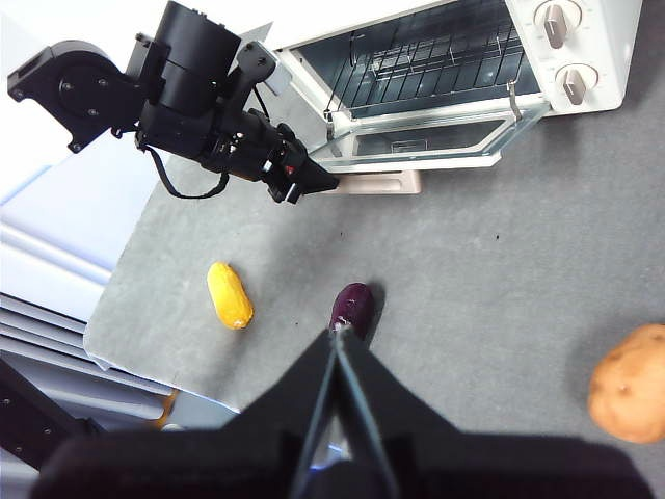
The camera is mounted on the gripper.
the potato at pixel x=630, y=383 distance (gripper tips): 11.7 inches
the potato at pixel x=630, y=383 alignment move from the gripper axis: 8.1 inches right, 5.5 inches down
